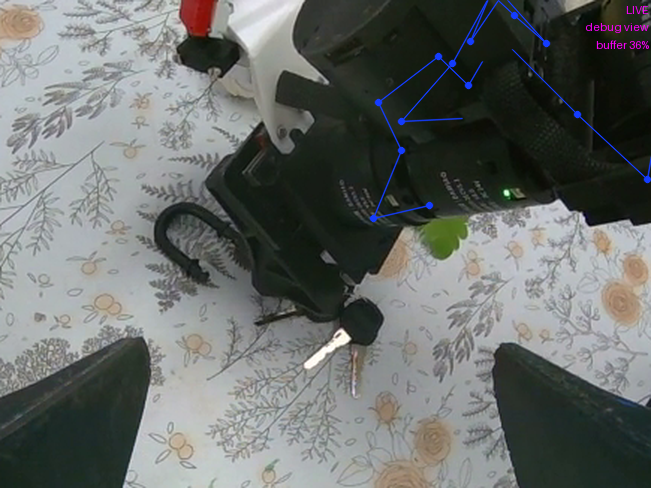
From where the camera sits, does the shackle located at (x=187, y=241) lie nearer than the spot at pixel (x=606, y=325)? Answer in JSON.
{"value": true}
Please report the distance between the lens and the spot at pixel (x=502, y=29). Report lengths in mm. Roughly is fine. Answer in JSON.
{"value_mm": 181}
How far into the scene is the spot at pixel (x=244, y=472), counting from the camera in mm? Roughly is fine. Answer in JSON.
{"value_mm": 342}
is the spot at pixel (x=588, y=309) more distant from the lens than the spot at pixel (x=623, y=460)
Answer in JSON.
{"value": true}
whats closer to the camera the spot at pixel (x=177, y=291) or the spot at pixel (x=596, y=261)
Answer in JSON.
{"value": "spot at pixel (x=177, y=291)"}
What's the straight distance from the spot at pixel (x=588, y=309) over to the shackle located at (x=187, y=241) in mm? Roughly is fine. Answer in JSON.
{"value_mm": 323}
